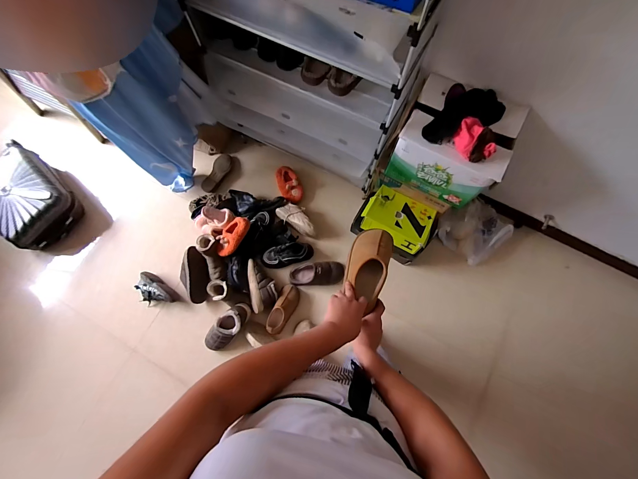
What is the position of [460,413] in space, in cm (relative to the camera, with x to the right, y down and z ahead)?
(81.0, 99.3, 157.3)

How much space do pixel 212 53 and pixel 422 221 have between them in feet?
3.74

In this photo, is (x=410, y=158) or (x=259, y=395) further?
(x=410, y=158)

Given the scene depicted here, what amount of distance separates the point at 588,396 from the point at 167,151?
8.010ft

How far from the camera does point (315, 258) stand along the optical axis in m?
1.45

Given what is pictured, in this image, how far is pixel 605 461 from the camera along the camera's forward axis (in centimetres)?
130.4

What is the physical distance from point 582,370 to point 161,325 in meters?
2.24

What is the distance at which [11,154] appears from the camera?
4.769ft

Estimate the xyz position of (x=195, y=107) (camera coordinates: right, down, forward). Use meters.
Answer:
(-0.554, -0.592, 1.238)

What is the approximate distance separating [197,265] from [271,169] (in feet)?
2.24

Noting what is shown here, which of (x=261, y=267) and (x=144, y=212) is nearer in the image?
(x=261, y=267)

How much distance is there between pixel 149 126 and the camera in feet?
3.81

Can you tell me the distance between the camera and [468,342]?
1.66 m

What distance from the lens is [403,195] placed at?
4.484 ft

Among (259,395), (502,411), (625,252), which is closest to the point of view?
(259,395)

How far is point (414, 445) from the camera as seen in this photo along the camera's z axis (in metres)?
0.38

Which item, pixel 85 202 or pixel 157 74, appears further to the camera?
pixel 85 202

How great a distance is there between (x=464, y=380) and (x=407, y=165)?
133.0 cm

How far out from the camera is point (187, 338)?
1.50 m

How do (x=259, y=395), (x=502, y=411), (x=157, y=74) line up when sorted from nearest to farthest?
(x=259, y=395) → (x=157, y=74) → (x=502, y=411)

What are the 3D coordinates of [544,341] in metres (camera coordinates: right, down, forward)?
(1.245, 0.560, 1.519)

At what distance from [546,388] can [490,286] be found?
59.0 cm

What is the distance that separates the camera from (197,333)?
1.49 meters
